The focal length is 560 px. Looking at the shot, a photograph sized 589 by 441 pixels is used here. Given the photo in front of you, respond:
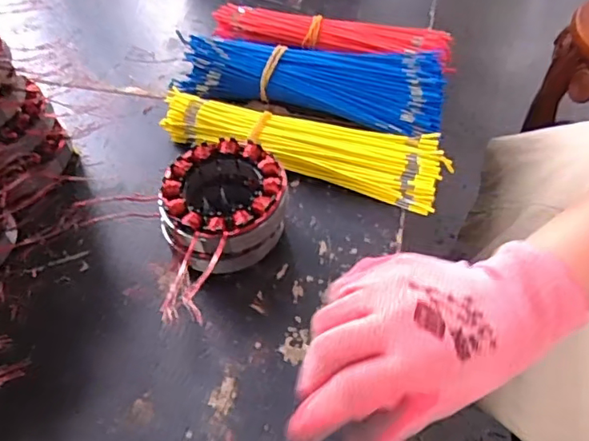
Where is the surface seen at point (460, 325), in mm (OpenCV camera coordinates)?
(76, 48, 258)

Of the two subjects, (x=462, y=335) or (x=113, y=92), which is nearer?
(x=462, y=335)

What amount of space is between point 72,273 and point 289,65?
26.0 centimetres

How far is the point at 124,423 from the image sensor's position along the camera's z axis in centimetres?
34.0

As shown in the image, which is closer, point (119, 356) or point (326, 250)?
point (119, 356)

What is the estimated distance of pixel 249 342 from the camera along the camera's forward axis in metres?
0.37

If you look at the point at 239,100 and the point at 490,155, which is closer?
the point at 239,100

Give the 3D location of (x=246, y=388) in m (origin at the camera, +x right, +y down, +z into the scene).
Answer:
(-0.031, 0.106, 0.350)

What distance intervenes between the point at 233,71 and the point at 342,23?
136 mm

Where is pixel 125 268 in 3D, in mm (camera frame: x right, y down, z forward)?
(-128, 36, 417)

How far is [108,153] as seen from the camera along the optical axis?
49.2cm

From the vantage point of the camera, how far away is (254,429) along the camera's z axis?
0.33m

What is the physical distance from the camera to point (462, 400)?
273 mm

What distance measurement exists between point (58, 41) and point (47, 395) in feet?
1.33

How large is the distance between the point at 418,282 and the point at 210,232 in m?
0.15

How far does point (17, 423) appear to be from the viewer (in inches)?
13.56

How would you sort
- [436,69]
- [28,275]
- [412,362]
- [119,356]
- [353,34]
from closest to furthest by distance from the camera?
[412,362], [119,356], [28,275], [436,69], [353,34]

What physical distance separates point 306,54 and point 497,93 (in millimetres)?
1047

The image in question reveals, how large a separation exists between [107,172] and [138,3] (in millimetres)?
273

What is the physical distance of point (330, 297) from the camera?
28.7cm

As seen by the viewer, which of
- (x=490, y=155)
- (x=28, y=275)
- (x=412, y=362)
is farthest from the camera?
(x=490, y=155)

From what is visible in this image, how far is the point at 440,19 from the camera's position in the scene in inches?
59.65

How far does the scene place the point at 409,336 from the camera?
0.817 feet
